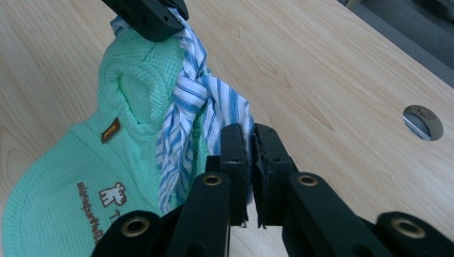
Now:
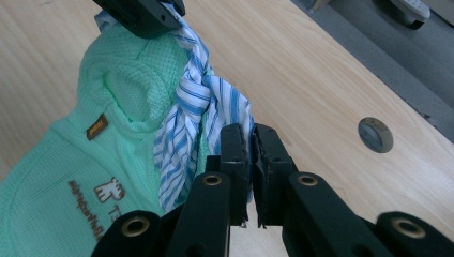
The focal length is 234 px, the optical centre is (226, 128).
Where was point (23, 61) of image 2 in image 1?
[90, 53]
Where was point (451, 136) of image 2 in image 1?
out of view
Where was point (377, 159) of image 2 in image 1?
[425, 146]
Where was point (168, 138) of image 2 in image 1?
moved
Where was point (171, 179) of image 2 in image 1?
moved
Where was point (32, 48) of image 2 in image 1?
[98, 42]
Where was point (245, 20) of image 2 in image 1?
[285, 14]
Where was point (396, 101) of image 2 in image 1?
[446, 89]
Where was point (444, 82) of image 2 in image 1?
out of view
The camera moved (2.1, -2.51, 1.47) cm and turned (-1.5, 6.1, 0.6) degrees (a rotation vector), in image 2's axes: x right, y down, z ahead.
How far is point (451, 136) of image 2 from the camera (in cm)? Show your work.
In image 1: out of view, so can't triangulate
Depth by eye ~ 105.2 cm
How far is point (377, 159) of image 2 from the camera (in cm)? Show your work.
In image 1: (425, 146)
Lens distortion: small
With the camera's turn undone = (425, 146) rotated by (1.5, -6.1, -0.6) degrees = (385, 137)
Parallax in y = 137 - 159 = -22 px
Pixels from centre = 137 - 128 = 9 px
Depth = (focal length * move down - pixels from centre * move ahead) / parallax = (234 * (-2.51) - 9 * 1.47) / (-22) = (-587.34 - 13.23) / (-22) = -600.57 / (-22) = 27.3 cm
